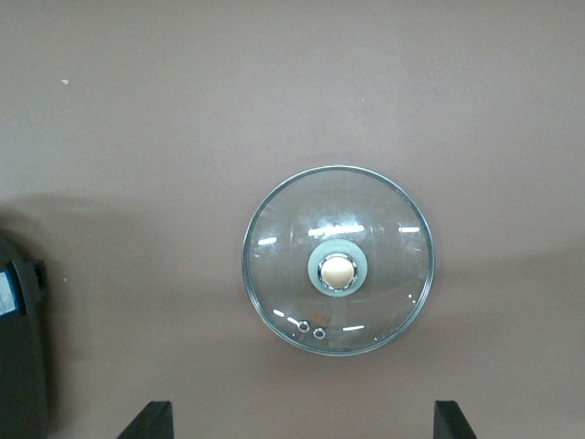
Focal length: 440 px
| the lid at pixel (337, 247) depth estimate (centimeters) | 55 |
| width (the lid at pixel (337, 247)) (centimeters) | 24 |
